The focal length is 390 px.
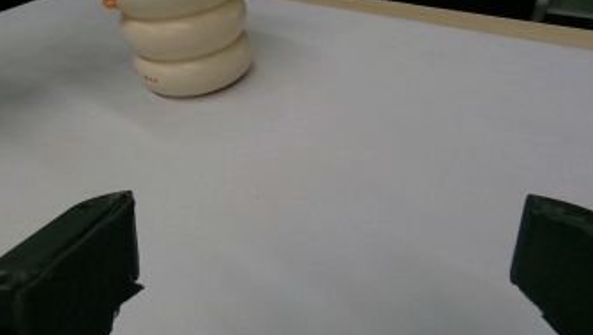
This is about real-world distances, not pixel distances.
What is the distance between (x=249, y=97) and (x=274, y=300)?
0.594 ft

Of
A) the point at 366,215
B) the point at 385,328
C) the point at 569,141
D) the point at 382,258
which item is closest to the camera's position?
the point at 385,328

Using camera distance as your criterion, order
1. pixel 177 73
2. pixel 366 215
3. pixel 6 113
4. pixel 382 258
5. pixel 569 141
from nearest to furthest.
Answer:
pixel 382 258 → pixel 366 215 → pixel 569 141 → pixel 177 73 → pixel 6 113

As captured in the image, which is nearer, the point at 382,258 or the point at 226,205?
the point at 382,258

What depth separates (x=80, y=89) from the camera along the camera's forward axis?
347 mm

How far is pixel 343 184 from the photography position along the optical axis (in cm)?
23.1

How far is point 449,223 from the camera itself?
0.203 metres

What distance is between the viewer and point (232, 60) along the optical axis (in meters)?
0.309

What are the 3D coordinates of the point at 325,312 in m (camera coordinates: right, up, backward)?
(0.013, -0.065, -0.171)

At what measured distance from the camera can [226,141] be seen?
27.1 cm

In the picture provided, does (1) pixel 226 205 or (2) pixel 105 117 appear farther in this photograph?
(2) pixel 105 117

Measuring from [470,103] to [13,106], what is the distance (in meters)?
0.382

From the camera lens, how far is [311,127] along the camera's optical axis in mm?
275

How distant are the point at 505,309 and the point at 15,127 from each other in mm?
363

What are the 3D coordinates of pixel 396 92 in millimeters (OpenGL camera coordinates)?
(77, 58, -302)

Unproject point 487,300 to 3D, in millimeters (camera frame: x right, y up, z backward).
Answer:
(84, -59, -170)

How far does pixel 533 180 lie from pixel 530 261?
165mm

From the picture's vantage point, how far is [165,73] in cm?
29.7

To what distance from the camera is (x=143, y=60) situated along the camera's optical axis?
30.2 cm

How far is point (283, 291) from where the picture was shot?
0.593ft

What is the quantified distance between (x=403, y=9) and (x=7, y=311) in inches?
19.74

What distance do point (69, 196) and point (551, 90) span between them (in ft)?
1.128

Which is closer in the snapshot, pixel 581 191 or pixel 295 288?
pixel 295 288
